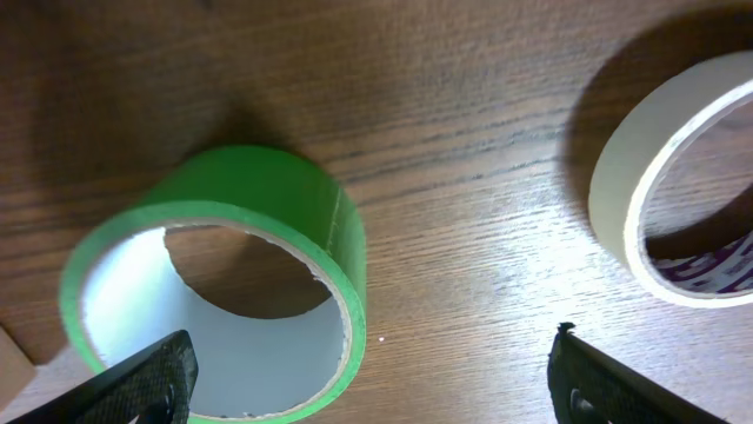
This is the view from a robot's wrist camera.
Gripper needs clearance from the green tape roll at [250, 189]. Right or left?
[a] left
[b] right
b

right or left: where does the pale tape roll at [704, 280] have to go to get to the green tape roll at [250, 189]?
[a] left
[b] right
a

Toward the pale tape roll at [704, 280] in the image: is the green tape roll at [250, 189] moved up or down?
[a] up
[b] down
b

